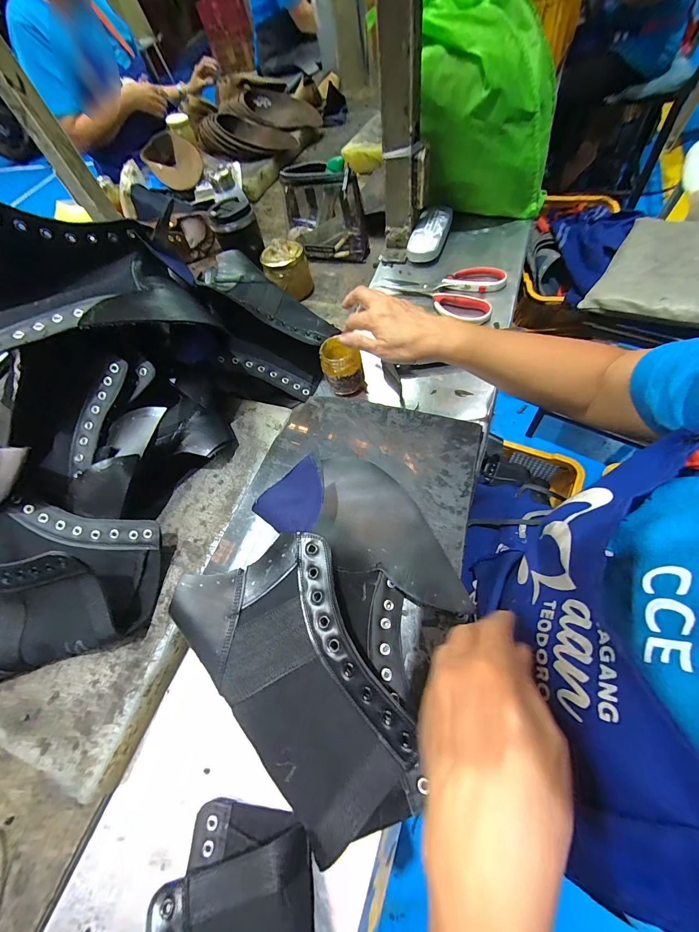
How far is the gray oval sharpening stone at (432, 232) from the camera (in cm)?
64.2
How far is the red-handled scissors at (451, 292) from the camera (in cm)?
57.7
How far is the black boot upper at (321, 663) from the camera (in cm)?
30.7
